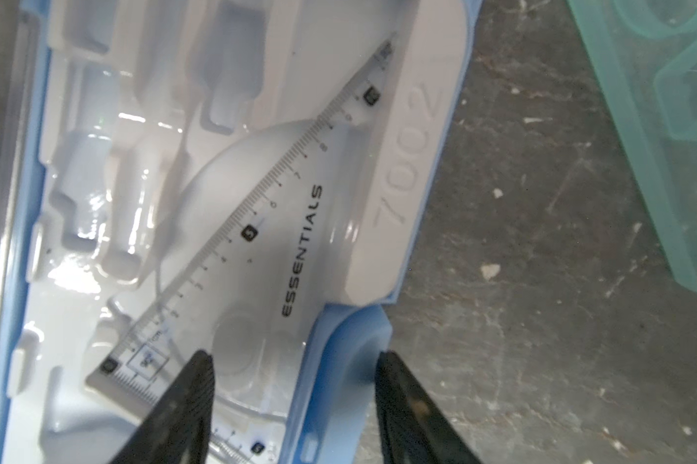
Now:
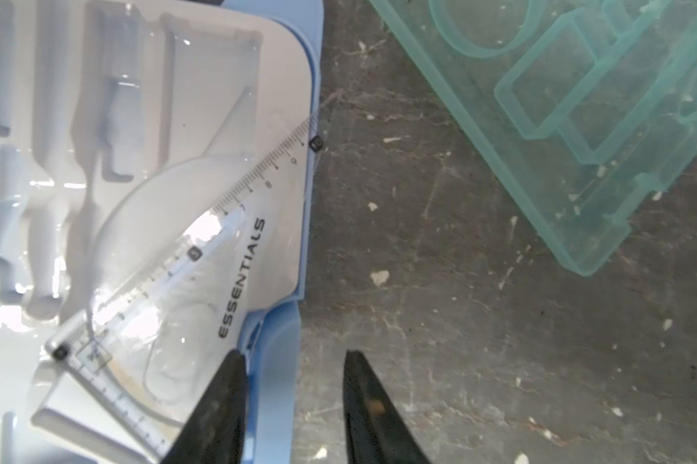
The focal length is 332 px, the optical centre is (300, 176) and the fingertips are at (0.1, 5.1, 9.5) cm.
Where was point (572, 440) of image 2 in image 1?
[638, 453]
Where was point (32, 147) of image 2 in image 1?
[135, 71]
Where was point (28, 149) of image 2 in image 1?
[125, 73]
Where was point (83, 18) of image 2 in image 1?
out of view
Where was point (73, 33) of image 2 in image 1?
out of view
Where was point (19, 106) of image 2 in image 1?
[126, 16]
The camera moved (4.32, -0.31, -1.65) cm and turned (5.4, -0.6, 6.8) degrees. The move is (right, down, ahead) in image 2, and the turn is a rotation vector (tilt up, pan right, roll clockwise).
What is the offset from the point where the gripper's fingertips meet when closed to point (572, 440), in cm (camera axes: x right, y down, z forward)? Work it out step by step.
Same point in image 1: (638, 453)
Lens distortion: small
With the camera's turn undone = (638, 453) rotated by (-5.4, 0.6, -6.8) degrees = (710, 466)
Parallax in x = 710 − 572 = 138 px
Pixels from centre = 710 − 300 = 410 px
Depth = (focal length × move right − pixels from centre × move ahead) ÷ parallax = (332 × 4.32 − 410 × (-1.65)) ÷ 138 = (1434.24 − (-676.5)) ÷ 138 = 2110.74 ÷ 138 = 15.3 cm
Right of the camera ≈ 12.6 cm
Down from the camera ≈ 11.4 cm
Offset = (right, down, depth) − fingertips = (12.6, 11.4, 15.3) − (0.1, 5.1, 9.5) = (12.5, 6.3, 5.8) cm
Between the fingers? no
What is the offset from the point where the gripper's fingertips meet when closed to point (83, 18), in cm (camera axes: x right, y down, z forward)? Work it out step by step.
Same point in image 1: out of view, so can't triangulate
Estimated depth ≈ 9.1 cm
Right of the camera ≈ -5.9 cm
Down from the camera ≈ -4.0 cm
Offset = (right, down, depth) − fingertips = (-5.9, -4.0, 9.1) − (0.1, 5.1, 9.5) = (-6.0, -9.1, -0.4) cm
Between the fingers? no
